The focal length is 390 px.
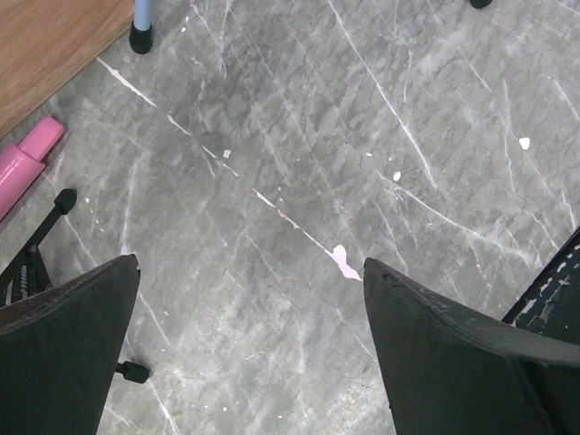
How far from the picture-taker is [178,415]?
308mm

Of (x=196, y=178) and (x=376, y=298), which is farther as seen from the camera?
(x=196, y=178)

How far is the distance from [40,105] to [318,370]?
1.095 ft

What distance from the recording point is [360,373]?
12.23 inches

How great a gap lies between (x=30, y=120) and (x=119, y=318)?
29.8 centimetres

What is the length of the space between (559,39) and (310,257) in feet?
0.906

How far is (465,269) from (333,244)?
106 mm

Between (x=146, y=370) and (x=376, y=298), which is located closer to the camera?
(x=376, y=298)

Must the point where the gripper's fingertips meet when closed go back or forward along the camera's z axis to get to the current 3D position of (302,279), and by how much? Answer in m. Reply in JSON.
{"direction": "forward", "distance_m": 0.171}

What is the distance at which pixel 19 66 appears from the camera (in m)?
0.329

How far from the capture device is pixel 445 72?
1.105 feet

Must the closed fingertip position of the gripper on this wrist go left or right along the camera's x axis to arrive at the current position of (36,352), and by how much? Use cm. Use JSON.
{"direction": "left", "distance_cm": 3.9}

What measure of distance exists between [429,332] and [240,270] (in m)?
0.240

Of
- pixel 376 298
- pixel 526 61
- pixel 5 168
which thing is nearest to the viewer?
pixel 376 298

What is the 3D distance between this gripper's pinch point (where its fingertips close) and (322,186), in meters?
0.189

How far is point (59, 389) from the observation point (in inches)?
3.53

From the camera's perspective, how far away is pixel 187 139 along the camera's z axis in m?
0.333

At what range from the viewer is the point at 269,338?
0.314 meters

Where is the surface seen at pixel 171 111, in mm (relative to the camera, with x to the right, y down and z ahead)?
(-104, -93, 336)

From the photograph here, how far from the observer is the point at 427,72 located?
1.106ft

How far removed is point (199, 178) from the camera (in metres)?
0.329

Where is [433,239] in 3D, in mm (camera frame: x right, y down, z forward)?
(115, 18, 322)

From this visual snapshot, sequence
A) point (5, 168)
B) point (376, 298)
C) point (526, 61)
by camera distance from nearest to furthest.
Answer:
1. point (376, 298)
2. point (5, 168)
3. point (526, 61)

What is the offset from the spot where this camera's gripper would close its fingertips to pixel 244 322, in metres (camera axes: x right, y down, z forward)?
(-0.022, 0.067, 0.167)

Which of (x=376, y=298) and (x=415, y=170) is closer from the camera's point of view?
(x=376, y=298)

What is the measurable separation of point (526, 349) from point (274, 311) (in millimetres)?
259

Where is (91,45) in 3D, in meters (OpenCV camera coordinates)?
(-0.174, -0.151, 0.331)
